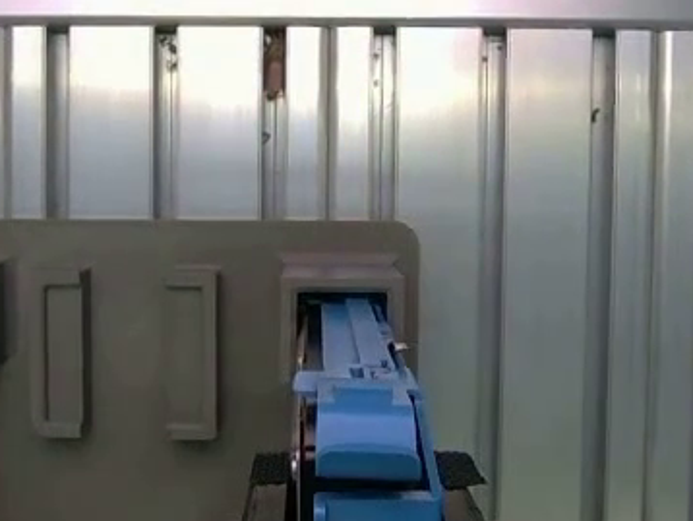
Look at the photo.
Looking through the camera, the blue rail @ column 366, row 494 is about 5.2 inches away.
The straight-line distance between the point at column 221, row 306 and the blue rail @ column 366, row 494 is 6.0 inches.
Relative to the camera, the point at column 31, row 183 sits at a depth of 10.9 inches.
